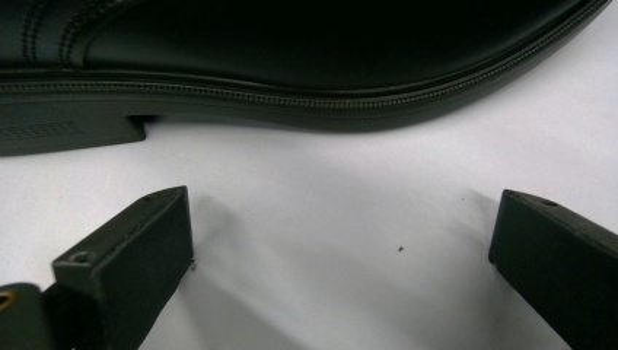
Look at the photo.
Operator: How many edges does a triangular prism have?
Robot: A triangular prism has nine edges.
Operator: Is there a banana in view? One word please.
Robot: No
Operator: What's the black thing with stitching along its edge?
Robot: It's a shoe with a low heel, only partly in frame.
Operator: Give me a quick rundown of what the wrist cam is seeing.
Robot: A black shoe lies across the top of the frame, partly cut off, on a plain white surface. Two dark gripper fingers come in from the lower left and lower right, with open space between them. There's also a tiny dark speck on the surface.
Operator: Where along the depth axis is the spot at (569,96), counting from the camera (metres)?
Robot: About 0.160 m.
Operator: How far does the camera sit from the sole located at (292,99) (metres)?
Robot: About 0.129 m.
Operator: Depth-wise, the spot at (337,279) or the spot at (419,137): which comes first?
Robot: The spot at (337,279).
